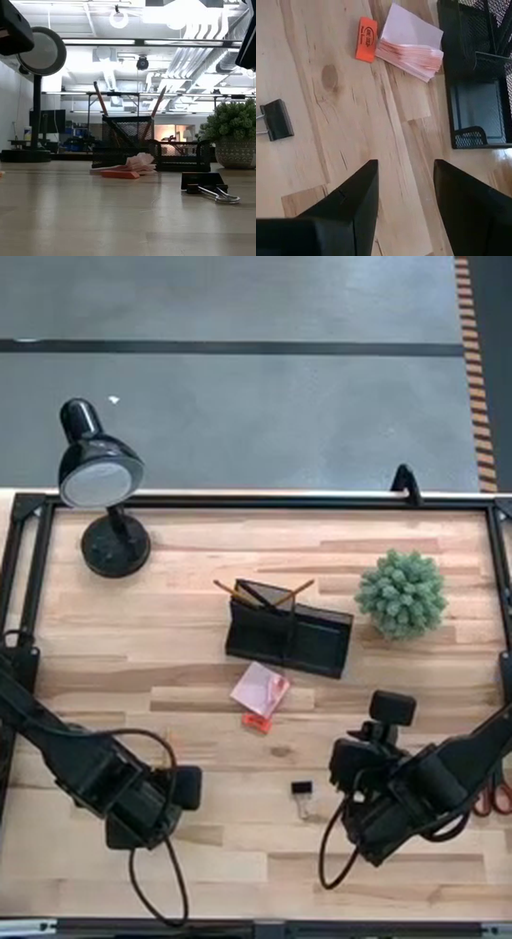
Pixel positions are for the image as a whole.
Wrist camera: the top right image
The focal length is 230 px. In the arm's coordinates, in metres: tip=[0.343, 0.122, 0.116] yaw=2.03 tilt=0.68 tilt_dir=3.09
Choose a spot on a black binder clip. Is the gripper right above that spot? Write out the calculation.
Black binder clip: pixel (278, 119)
Going straight down, the gripper lands at: (352, 173)
Error right in the image: about -0.069 m
Error up in the image: about 0.044 m
Image right, in the arm's axes = (cos(yaw), sin(yaw)) = (cos(2.03), sin(2.03)) = (-0.443, 0.896)
Image up, in the arm's axes = (-sin(yaw), cos(yaw)) = (-0.896, -0.443)
Move = error right * image right + error up * image up = -0.069 * (-0.443, 0.896) + 0.044 * (-0.896, -0.443) = (-0.009, -0.081) m
Target = tip + move = (0.343, 0.122) + (-0.009, -0.081) = (0.334, 0.041) m
Distance to move = sqrt((-0.009)^2 + (-0.081)^2) = 0.081 m
Lined up (within 0.02 m)? 0.081 >= 0.02, so no
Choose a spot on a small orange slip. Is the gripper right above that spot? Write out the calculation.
Small orange slip: pixel (366, 39)
Going straight down, the gripper lands at: (352, 173)
Error right in the image: about 0.009 m
Error up in the image: about 0.142 m
Image right, in the arm's axes = (cos(yaw), sin(yaw)) = (cos(2.03), sin(2.03)) = (-0.443, 0.896)
Image up, in the arm's axes = (-sin(yaw), cos(yaw)) = (-0.896, -0.443)
Move = error right * image right + error up * image up = 0.009 * (-0.443, 0.896) + 0.142 * (-0.896, -0.443) = (-0.131, -0.055) m
Target = tip + move = (0.343, 0.122) + (-0.131, -0.055) = (0.212, 0.067) m
Distance to move = sqrt((-0.131)^2 + (-0.055)^2) = 0.142 m
Lined up (within 0.02 m)? 0.142 >= 0.02, so no
